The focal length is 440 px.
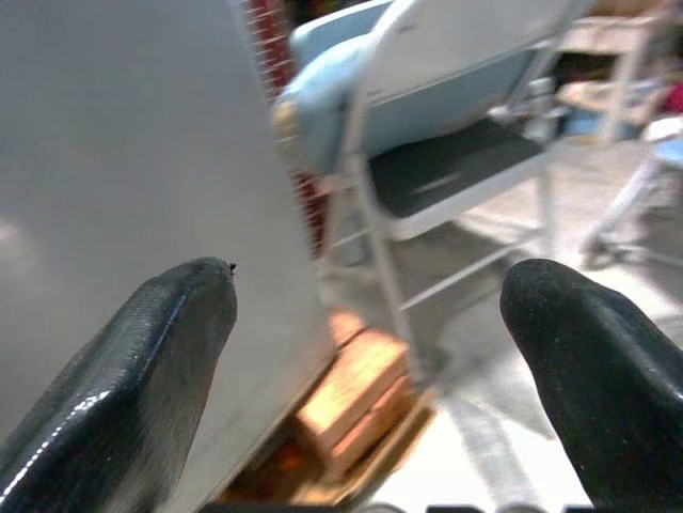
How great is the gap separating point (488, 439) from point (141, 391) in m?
0.883

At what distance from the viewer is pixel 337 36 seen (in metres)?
0.891

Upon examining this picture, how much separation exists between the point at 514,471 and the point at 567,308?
83.6 cm

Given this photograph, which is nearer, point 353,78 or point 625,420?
point 625,420

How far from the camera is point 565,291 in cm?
7.6

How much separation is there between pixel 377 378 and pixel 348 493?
207mm

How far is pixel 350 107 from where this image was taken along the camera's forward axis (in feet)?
2.114

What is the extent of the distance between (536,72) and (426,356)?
0.630 m

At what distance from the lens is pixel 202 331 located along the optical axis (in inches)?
3.17

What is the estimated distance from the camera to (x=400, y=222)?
2.533 ft

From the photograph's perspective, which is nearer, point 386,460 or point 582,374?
point 582,374

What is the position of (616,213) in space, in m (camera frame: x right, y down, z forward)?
(0.636, -0.102, 1.005)

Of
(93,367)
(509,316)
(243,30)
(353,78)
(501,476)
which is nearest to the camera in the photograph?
(93,367)

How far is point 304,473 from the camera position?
815 mm

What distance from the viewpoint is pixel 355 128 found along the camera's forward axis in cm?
66.6

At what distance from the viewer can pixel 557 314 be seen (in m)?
0.079

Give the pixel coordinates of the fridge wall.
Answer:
(128,159)

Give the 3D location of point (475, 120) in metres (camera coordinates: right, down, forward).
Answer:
(0.284, -0.294, 0.933)
